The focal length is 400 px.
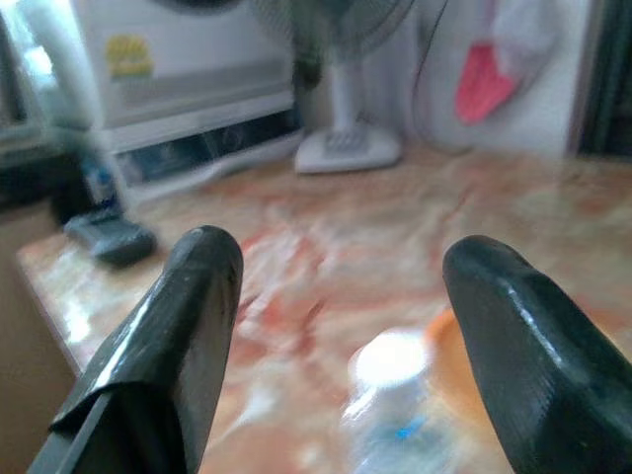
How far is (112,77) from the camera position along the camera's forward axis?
0.852 meters

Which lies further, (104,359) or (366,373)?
(366,373)

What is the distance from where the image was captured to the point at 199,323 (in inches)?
2.66

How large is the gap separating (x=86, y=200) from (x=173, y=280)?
3.376 ft

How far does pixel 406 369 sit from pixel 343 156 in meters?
0.719

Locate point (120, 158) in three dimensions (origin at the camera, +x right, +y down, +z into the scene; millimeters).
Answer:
(-445, -168, 903)

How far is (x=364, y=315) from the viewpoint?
16.51 inches

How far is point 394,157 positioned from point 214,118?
48.7 cm

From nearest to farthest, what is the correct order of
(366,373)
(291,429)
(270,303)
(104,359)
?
1. (104,359)
2. (366,373)
3. (291,429)
4. (270,303)

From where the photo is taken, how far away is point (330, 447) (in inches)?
11.35

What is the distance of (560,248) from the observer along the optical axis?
1.610 feet

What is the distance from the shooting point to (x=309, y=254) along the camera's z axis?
0.550 meters

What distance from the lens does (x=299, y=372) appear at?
1.173 feet

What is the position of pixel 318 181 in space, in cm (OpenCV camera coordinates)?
(-0.2, -10.8, 84.0)

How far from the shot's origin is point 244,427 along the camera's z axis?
313 millimetres

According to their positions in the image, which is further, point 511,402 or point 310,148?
point 310,148

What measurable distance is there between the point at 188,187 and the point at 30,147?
1.227 feet

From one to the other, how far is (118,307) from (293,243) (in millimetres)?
242

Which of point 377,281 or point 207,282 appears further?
point 377,281

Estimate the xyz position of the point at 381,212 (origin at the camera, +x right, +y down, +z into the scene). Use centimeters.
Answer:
(10.0, -3.3, 64.7)

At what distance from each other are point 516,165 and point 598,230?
11.82 inches

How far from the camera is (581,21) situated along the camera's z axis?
0.786m

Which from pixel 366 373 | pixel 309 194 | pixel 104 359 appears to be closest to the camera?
pixel 104 359
